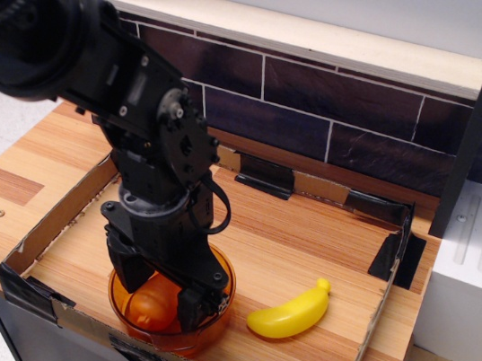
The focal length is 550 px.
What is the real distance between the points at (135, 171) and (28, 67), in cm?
10.7
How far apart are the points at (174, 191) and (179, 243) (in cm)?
4.4
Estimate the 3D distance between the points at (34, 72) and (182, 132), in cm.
9.2
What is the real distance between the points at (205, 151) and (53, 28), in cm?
12.4
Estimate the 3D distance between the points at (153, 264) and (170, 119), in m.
0.128
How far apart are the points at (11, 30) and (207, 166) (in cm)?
14.5
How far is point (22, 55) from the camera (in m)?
0.174
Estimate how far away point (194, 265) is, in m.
0.324
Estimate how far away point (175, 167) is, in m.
0.269
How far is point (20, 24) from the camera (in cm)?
16.9
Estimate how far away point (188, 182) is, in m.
0.286
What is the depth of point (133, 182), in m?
0.289
